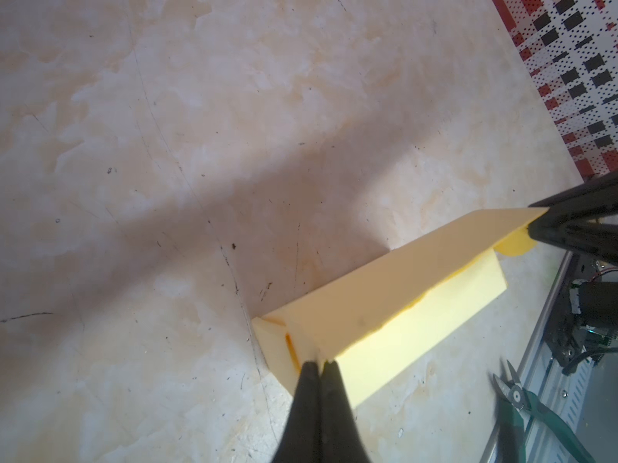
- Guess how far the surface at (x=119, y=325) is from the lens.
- 174 mm
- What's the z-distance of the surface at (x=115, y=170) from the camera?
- 186 mm
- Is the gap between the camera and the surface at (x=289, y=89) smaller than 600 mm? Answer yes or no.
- Yes
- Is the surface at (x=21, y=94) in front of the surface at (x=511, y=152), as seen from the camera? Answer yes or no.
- Yes
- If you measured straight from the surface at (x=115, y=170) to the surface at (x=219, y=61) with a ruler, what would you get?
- 120 mm
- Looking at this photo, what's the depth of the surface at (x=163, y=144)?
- 200 mm
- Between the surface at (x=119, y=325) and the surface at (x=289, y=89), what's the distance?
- 225 mm
